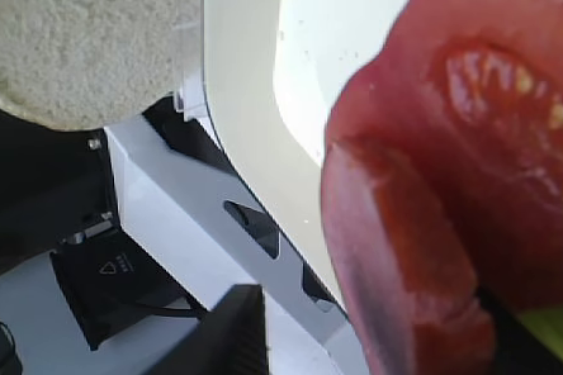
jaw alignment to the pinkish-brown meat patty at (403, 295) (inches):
right by 0, up by 1
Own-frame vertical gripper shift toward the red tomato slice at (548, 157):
up
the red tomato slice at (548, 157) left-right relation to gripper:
right
